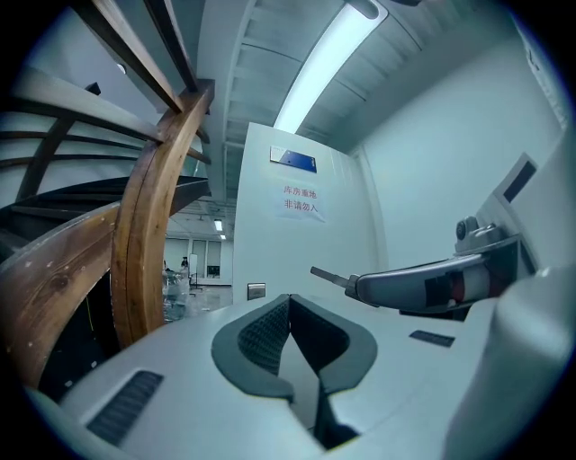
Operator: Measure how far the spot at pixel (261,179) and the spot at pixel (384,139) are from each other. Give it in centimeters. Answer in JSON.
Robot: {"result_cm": 94.4}
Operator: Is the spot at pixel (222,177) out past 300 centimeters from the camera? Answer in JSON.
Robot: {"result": false}
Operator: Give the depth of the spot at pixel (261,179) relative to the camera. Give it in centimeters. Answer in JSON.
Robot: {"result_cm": 61.9}
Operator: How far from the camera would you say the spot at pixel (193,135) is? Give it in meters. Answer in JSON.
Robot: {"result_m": 0.571}
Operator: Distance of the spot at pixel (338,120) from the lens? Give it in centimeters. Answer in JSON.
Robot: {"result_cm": 113.6}
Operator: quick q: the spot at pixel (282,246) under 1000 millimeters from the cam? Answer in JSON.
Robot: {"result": true}
